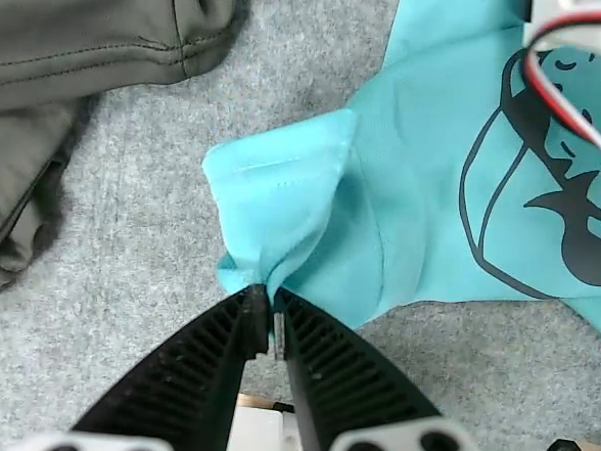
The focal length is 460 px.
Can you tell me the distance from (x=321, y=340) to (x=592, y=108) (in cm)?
19.7

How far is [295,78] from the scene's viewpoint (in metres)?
0.221

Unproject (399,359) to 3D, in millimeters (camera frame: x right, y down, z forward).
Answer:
(56, 76, 267)

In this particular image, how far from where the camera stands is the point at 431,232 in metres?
0.224

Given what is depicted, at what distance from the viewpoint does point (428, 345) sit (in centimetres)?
26.5

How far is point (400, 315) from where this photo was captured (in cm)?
25.9

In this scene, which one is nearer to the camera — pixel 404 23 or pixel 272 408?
pixel 404 23

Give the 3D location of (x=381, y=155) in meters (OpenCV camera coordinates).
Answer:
(0.036, -0.031, 0.208)

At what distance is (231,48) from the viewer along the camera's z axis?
21.6 cm

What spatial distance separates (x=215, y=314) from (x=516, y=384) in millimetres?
226

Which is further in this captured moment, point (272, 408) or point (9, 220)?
point (272, 408)

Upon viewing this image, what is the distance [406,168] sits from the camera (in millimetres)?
212

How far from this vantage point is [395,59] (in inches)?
8.56

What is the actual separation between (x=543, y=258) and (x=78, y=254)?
0.241 metres

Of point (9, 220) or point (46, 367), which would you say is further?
point (46, 367)

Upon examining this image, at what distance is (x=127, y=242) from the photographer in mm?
242

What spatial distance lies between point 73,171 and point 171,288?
3.07 inches

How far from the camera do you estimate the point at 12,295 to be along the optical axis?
249 millimetres

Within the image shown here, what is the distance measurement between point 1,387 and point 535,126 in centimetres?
32.1

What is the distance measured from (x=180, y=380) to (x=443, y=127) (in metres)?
0.167

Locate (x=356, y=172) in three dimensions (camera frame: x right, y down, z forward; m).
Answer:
(0.024, -0.023, 0.203)
